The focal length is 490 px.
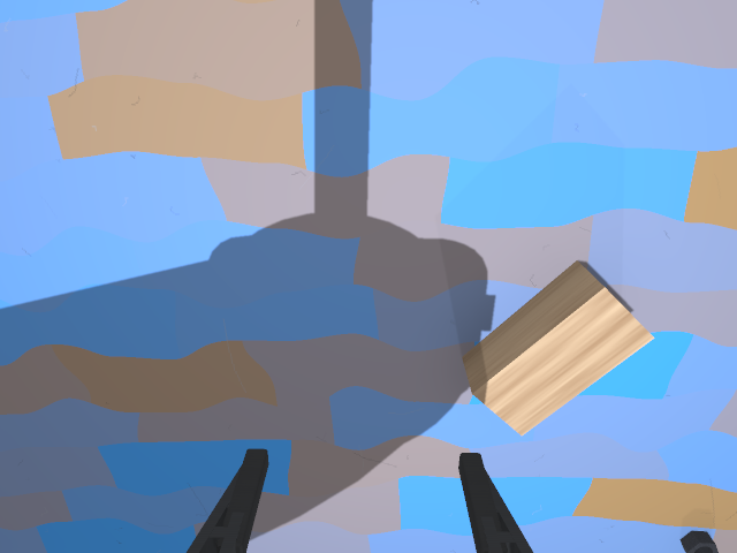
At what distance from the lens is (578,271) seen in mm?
269

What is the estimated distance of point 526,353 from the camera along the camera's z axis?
258mm

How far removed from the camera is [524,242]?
0.900 feet

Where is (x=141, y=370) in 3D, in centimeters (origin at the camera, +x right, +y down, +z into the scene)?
(-14.7, 6.1, 31.5)

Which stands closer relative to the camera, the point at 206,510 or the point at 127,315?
the point at 127,315

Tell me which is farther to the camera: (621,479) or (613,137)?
(621,479)

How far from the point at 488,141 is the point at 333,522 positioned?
0.948ft

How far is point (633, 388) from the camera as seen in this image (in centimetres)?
31.0

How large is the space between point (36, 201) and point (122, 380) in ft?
0.400

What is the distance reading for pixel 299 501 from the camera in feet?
1.165

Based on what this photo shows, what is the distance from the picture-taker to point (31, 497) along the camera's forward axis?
361 millimetres

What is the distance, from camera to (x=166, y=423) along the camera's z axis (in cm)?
33.1

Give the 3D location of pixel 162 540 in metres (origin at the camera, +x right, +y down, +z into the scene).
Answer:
(-0.158, 0.203, 0.375)

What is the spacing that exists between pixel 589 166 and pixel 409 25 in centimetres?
11.7

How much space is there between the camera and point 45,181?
0.269 meters

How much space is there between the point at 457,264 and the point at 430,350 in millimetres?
59

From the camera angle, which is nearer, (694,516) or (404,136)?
(404,136)
